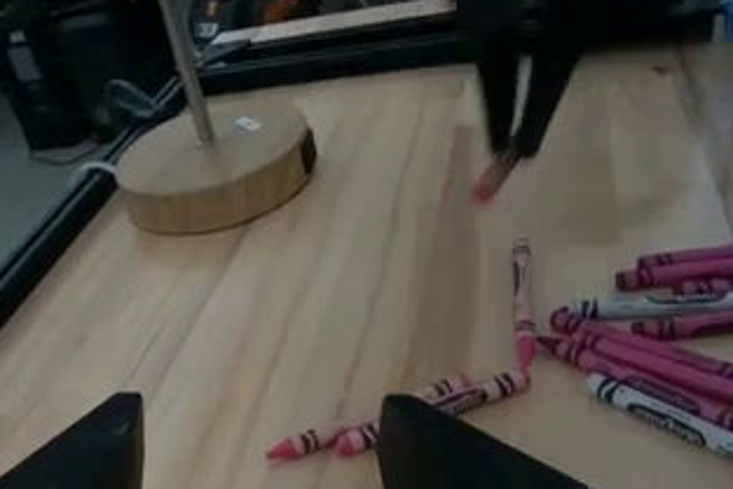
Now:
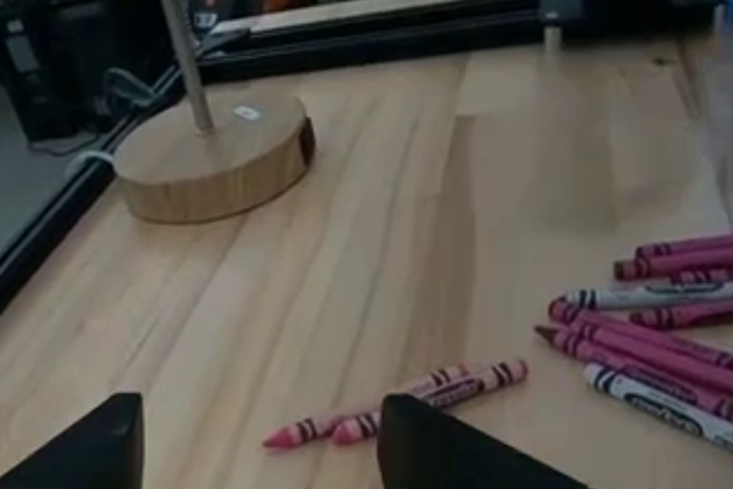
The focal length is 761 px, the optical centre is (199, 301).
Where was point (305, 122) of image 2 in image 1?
[306, 133]
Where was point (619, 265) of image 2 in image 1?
[621, 275]
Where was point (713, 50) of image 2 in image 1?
[713, 59]
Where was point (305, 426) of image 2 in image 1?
[308, 437]
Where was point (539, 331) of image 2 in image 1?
[541, 341]
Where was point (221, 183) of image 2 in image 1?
[223, 194]
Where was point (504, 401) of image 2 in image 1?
[507, 411]
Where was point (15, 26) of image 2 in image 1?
[17, 37]
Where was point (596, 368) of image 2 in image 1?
[598, 378]
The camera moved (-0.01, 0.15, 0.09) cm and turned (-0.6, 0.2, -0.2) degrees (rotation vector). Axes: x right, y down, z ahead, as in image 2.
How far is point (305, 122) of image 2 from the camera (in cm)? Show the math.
In image 1: (306, 133)
Lens distortion: small
Corrected for the turn = (306, 133) rotated by (0.6, -0.2, 0.2) degrees = (304, 125)
Disparity in y = 125 - 122 = 3 px, too small to triangulate
Estimated depth ≈ 51.5 cm
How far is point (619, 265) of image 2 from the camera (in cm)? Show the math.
In image 1: (621, 275)
Lens distortion: small
Corrected for the turn = (621, 275) rotated by (0.6, -0.2, 0.2) degrees = (618, 269)
Disparity in y = 269 - 265 = 4 px, too small to triangulate
Estimated depth ≈ 34.7 cm
